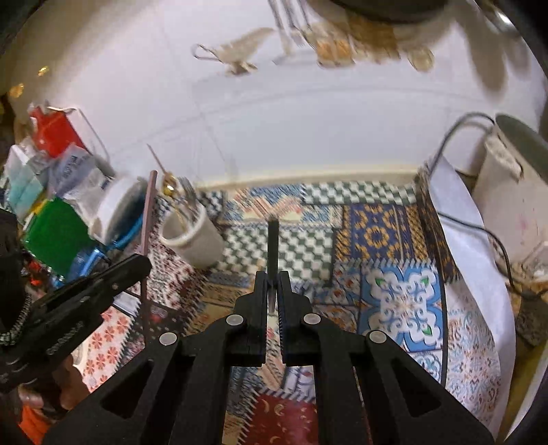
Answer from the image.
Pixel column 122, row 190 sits 37.6 centimeters from the camera.
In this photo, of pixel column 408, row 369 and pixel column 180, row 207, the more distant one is pixel column 180, row 207.
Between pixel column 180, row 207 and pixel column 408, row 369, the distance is 37.5 centimeters.
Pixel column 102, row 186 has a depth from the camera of 40.2 centimeters.
